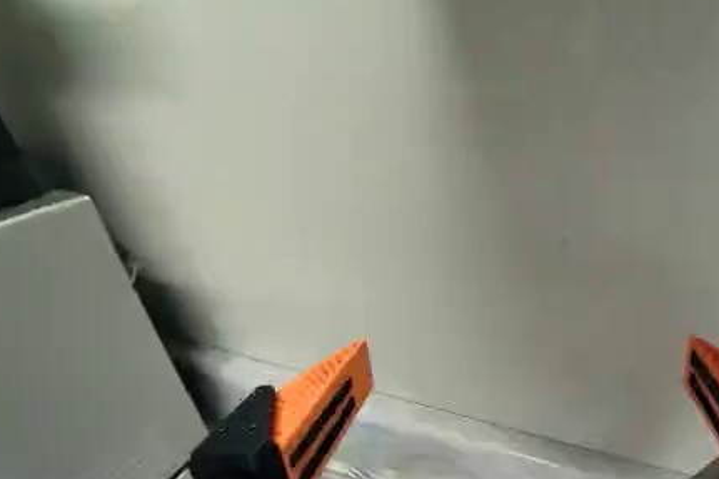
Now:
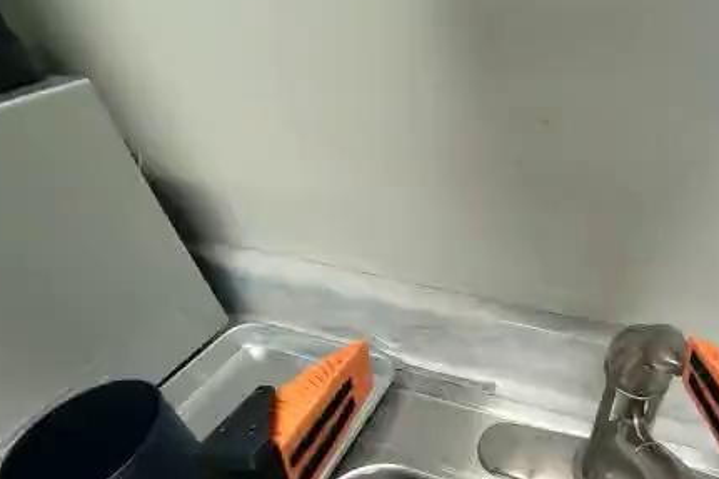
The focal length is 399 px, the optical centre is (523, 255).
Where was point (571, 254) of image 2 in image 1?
[594, 384]
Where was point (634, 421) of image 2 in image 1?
out of view
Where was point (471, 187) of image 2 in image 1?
[484, 310]
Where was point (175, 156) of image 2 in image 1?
[176, 261]
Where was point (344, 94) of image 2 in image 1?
[355, 213]
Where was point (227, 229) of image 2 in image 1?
[221, 335]
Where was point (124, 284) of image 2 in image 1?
[98, 408]
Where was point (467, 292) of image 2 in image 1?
[476, 417]
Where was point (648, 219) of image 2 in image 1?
[682, 353]
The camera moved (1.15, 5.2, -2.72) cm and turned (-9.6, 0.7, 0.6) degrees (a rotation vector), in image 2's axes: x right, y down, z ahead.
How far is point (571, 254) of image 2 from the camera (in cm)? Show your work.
Same point in image 1: (594, 384)
Lens distortion: small
Without the rotation = (594, 384) rotated by (9.6, -0.7, -0.6) degrees = (587, 312)
Parallax in y = 312 - 254 = 58 px
Pixels from centre = 312 - 255 = 57 px
Depth = (focal length * move down - pixels from centre * move ahead) / parallax = (399 * 5.2 - 57 * (-2.72)) / 58 = (2074.8 - (-155.04)) / 58 = 2229.84 / 58 = 38.4 cm
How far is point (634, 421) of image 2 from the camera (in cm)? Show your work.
Same point in image 1: out of view, so can't triangulate
Depth: about 28.6 cm
